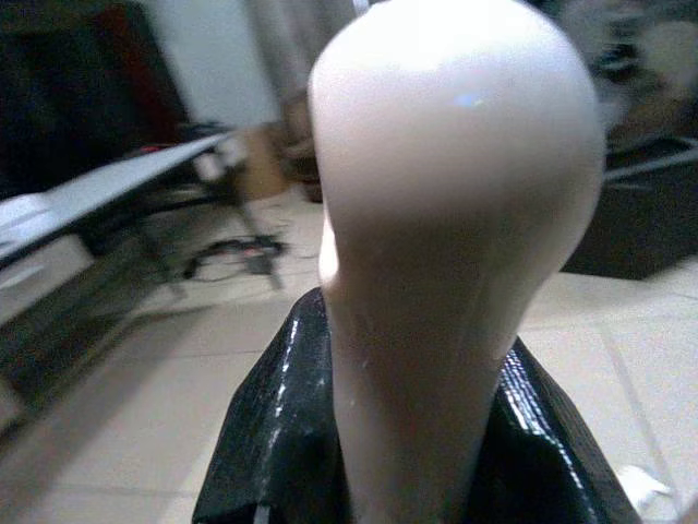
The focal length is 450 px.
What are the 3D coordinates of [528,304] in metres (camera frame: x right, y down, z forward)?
(0.022, 0.005, 0.056)

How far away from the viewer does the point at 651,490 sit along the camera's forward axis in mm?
820

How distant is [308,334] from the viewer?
64 millimetres

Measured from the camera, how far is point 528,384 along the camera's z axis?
6.1 cm

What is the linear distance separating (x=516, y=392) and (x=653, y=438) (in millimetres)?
1074

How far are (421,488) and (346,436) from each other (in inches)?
0.46

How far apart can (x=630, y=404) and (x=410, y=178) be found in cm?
112.0

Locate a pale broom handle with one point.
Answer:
(453, 274)

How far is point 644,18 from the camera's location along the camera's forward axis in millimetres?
1008

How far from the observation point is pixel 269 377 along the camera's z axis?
61 millimetres

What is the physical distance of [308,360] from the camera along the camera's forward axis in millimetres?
61

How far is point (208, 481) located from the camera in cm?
5.6

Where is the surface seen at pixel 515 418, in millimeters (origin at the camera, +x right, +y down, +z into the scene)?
(21, 20, 57)

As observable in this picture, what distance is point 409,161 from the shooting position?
0.151 feet
